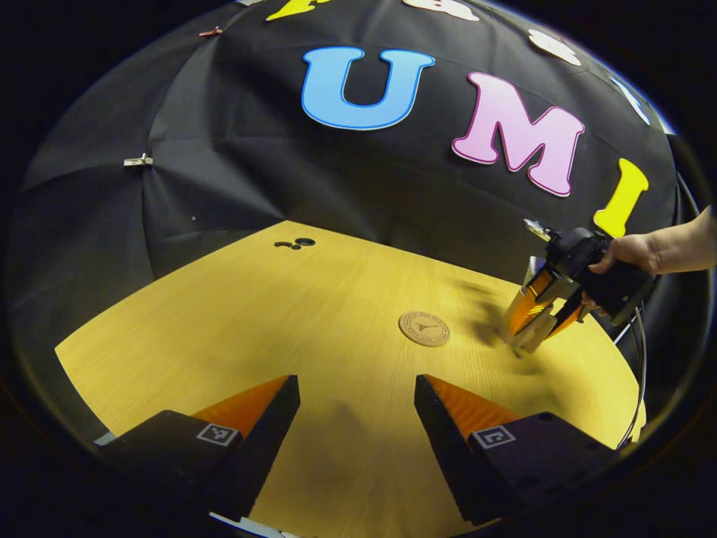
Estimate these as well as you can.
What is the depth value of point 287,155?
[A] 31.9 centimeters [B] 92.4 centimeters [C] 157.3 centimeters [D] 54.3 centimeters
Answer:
[D]
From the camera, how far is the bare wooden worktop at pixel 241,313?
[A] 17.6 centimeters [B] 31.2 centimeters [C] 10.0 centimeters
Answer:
[B]
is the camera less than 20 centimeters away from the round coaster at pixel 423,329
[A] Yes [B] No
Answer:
[B]
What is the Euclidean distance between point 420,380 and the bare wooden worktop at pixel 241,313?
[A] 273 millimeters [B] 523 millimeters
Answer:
[A]
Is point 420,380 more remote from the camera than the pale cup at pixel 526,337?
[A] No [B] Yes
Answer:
[A]
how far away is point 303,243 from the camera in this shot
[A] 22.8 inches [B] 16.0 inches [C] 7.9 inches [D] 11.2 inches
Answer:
[A]
